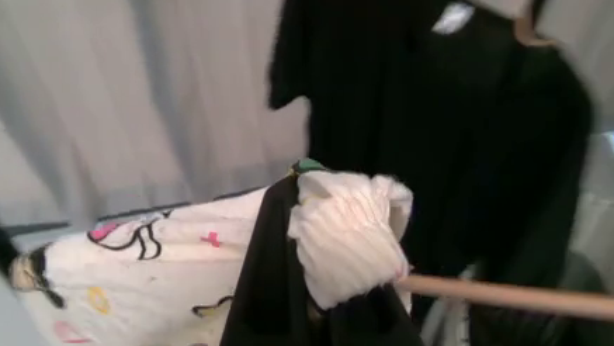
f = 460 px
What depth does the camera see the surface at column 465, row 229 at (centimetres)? 62.0 cm.
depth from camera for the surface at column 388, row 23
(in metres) 0.556 m.
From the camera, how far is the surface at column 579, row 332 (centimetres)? 111.7 cm.
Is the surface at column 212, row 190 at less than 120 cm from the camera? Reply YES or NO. NO.
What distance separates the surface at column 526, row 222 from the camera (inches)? 21.0 in.
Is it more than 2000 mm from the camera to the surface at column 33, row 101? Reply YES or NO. NO.
